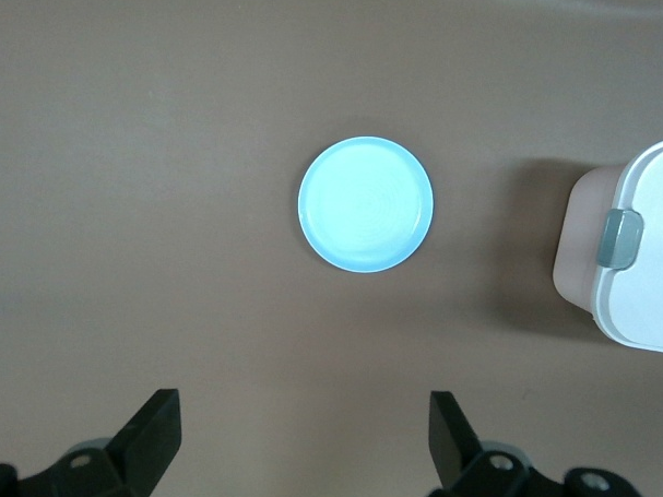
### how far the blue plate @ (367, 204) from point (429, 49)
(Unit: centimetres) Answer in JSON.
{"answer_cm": 22.7}

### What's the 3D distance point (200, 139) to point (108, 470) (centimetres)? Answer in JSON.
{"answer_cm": 53.6}

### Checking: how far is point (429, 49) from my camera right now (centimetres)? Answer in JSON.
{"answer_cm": 57.9}

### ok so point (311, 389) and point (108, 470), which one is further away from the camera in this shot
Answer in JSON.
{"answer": "point (311, 389)"}

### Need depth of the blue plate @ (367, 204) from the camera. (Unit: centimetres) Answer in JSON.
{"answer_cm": 59.5}

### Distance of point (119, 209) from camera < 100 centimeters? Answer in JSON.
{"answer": true}

